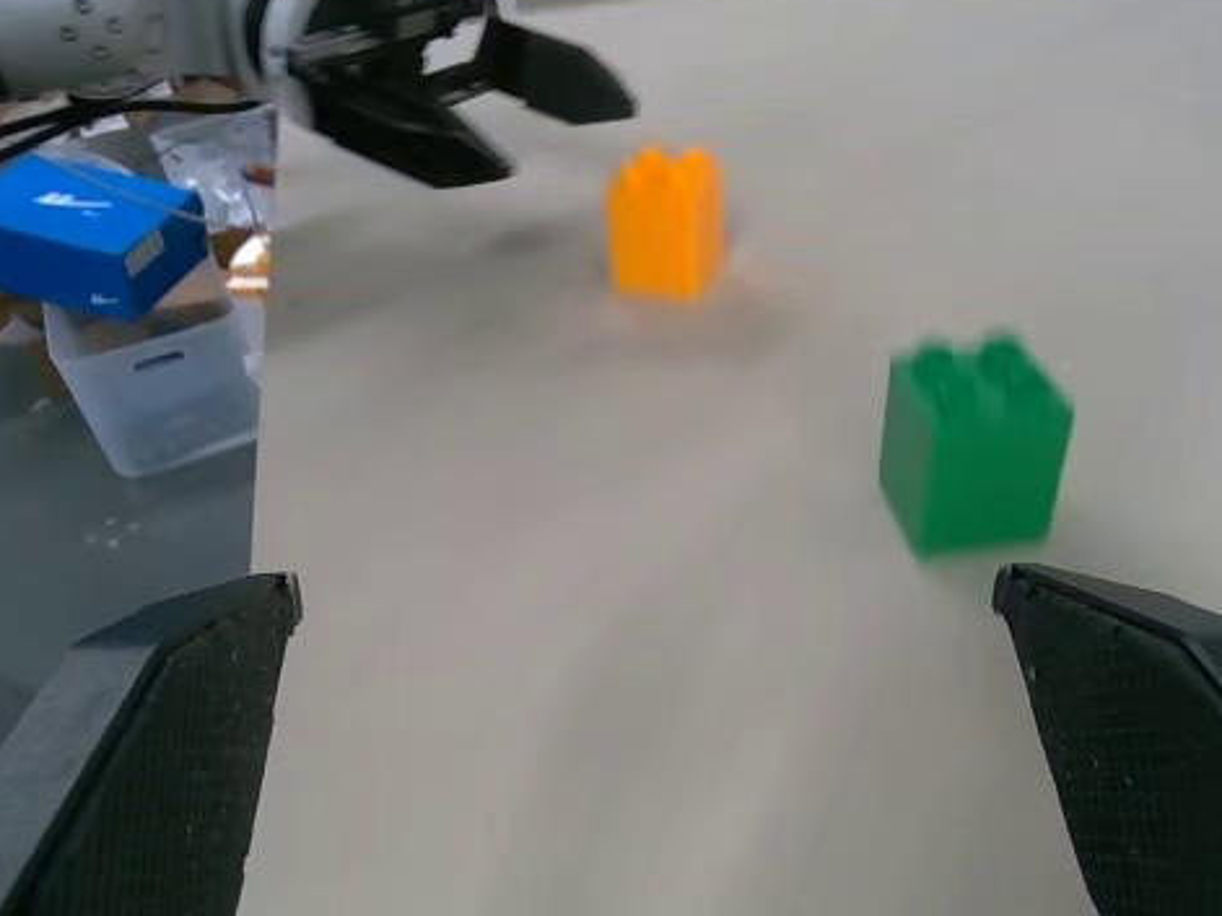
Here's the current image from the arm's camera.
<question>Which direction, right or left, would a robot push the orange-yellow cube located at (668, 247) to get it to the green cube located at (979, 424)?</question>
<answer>right</answer>
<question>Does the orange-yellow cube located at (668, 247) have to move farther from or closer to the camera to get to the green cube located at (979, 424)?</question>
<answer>closer</answer>
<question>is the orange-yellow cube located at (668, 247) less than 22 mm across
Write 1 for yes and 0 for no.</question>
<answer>0</answer>
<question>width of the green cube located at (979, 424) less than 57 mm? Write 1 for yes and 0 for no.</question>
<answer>1</answer>
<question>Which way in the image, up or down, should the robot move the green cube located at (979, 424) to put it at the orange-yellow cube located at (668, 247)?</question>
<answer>up</answer>
